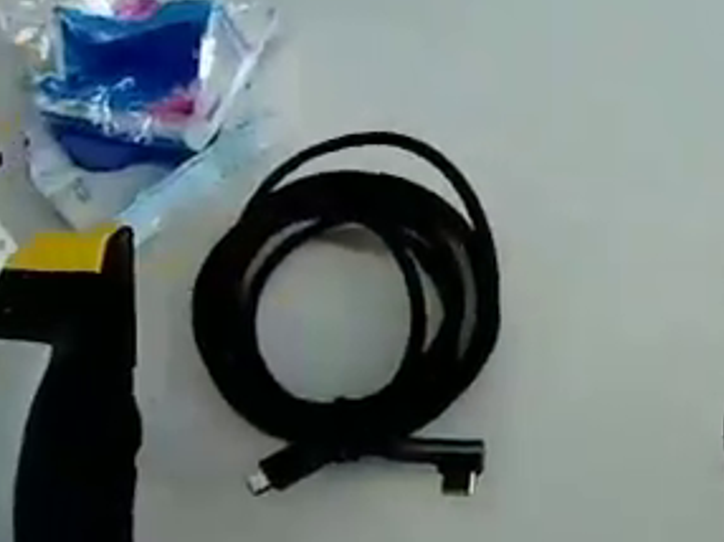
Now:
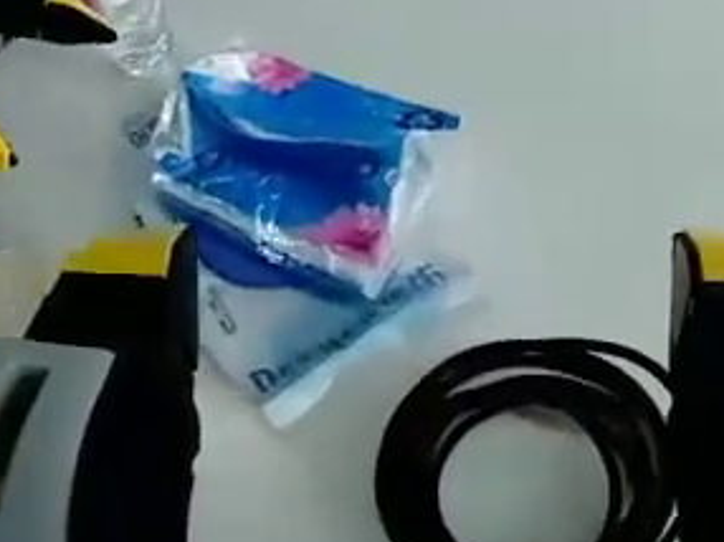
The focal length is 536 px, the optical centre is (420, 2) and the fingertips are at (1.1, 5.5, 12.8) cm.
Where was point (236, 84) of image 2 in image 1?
[102, 18]
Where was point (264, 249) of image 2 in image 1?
[115, 131]
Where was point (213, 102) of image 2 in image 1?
[80, 28]
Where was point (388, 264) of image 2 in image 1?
[210, 120]
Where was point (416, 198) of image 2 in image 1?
[237, 65]
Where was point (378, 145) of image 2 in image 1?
[195, 19]
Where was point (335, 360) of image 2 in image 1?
[158, 200]
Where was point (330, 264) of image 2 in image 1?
[161, 129]
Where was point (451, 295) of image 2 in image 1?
[263, 134]
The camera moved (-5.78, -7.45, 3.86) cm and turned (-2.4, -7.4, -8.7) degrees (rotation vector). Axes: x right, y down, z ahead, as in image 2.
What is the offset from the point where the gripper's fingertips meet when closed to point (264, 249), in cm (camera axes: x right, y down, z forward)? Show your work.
In image 1: (115, 131)
Lens distortion: too large to triangulate
Depth ~ 20.6 cm
Right of the camera ~ -6.7 cm
Down from the camera ~ 10.6 cm
Offset = (right, down, depth) - fingertips = (-6.7, 10.6, 20.6) - (1.1, 5.5, 12.8) = (-7.8, 5.1, 7.8) cm
Between the fingers? no
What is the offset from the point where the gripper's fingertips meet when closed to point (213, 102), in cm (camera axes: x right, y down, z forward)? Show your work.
In image 1: (80, 28)
Lens distortion: too large to triangulate
Depth ~ 24.9 cm
Right of the camera ~ -10.3 cm
Down from the camera ~ 5.0 cm
Offset = (right, down, depth) - fingertips = (-10.3, 5.0, 24.9) - (1.1, 5.5, 12.8) = (-11.4, -0.5, 12.1) cm
Between the fingers? no
